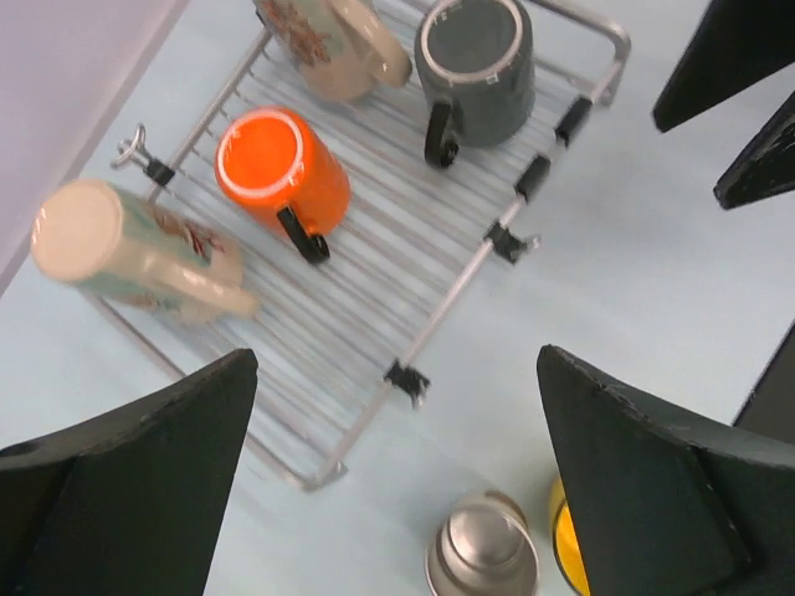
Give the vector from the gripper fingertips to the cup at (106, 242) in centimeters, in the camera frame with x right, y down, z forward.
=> (-18.9, -5.6, 16.1)
